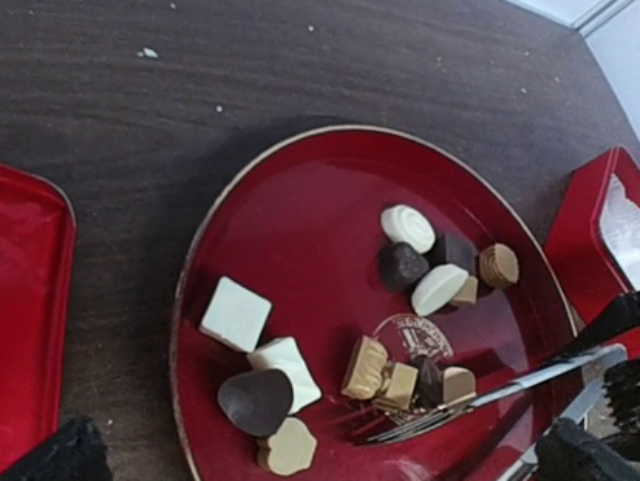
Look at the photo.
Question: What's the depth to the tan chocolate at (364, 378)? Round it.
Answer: From where the picture was taken, the tan chocolate at (364, 378) is about 25 cm away.

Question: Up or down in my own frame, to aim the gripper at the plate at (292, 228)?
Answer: In the gripper's own frame, the vertical direction toward the plate at (292, 228) is down.

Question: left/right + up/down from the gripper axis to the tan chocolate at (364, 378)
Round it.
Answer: In the end effector's frame, pointing the fingers straight at the tan chocolate at (364, 378) calls for a shift of 2 cm to the right and 10 cm down.

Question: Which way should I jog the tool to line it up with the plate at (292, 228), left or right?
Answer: Measured against the claw, the plate at (292, 228) lies left.

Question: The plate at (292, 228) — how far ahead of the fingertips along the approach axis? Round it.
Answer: The plate at (292, 228) lies ahead of the gripper tips, along the gripper axis, by 19 cm.

